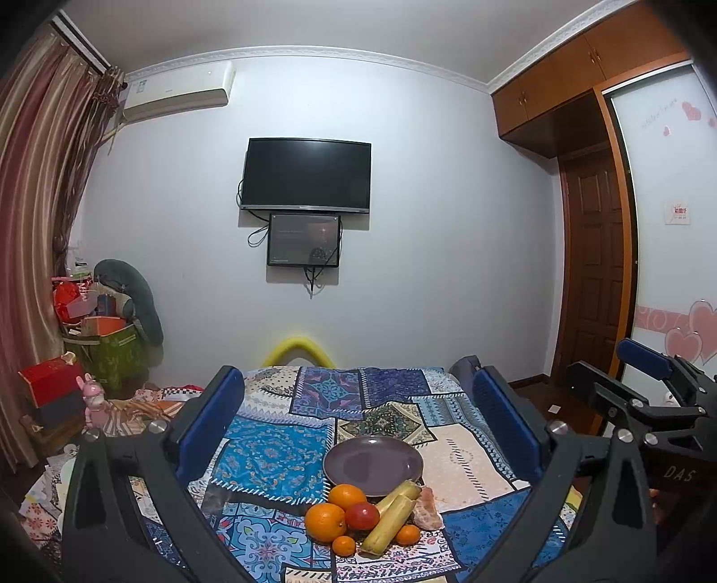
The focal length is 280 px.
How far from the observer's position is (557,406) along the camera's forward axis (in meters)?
1.561

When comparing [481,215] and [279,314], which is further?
[481,215]

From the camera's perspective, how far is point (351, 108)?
1502 millimetres

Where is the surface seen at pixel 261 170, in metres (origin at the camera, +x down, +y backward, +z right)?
(-0.666, -1.370, -0.546)

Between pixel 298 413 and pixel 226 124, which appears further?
pixel 226 124

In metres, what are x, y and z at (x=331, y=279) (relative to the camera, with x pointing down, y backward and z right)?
(-0.059, -1.572, -0.162)

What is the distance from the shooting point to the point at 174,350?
55.01 inches

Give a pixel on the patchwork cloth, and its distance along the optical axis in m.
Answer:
[278,453], 0.477 m

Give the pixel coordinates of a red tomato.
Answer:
(362, 515)

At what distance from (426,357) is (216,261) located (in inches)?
56.33

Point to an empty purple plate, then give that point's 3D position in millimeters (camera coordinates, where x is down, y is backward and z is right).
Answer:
[373,464], at (352, -475, 27)

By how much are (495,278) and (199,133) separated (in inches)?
87.94

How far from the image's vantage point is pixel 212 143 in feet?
4.438

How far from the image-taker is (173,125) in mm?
1273

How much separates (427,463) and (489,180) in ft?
6.190

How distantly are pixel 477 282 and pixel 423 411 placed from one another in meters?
1.299

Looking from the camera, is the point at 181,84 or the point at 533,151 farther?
the point at 533,151

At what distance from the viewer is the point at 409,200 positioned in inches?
64.02

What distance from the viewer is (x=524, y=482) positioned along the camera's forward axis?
0.364 m

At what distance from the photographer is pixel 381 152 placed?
1566mm
